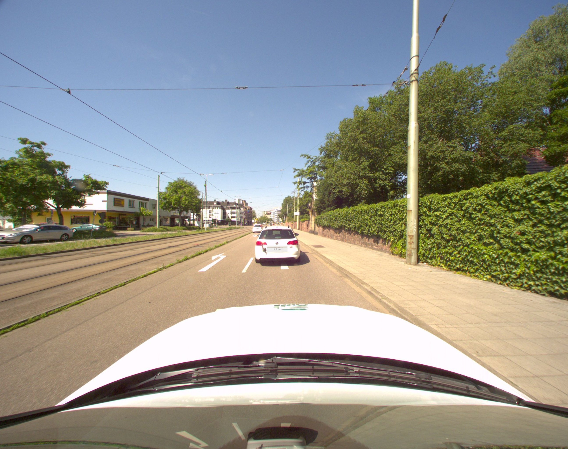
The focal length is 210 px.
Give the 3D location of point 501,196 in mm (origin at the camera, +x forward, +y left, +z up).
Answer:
(4646, -4668, 584)

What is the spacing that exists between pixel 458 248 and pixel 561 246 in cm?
205

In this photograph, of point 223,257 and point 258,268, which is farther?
point 223,257

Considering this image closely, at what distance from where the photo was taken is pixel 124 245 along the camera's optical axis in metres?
14.7

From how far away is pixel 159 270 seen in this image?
7127mm

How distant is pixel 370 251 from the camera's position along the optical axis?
33.9 feet

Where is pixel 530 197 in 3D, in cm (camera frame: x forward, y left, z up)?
(411, -470, 49)

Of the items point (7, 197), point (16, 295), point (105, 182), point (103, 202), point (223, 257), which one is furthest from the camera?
point (103, 202)

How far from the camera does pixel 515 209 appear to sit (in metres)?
4.42

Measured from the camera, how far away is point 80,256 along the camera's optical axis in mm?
9679

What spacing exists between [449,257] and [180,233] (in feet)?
86.9

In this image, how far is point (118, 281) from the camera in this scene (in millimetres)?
5536

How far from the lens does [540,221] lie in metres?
4.06

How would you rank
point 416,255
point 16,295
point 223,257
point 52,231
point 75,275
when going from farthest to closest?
1. point 52,231
2. point 223,257
3. point 416,255
4. point 75,275
5. point 16,295

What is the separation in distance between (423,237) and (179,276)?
26.1ft

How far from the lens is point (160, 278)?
6.17m

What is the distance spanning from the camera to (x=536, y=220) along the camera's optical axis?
4138 mm

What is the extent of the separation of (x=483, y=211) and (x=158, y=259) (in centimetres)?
1115

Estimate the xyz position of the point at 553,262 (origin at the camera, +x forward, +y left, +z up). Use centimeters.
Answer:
(390, -488, -71)

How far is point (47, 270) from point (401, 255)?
12.1 meters

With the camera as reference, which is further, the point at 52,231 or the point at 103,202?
the point at 103,202

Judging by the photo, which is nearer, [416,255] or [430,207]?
[430,207]

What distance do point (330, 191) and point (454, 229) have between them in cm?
1672
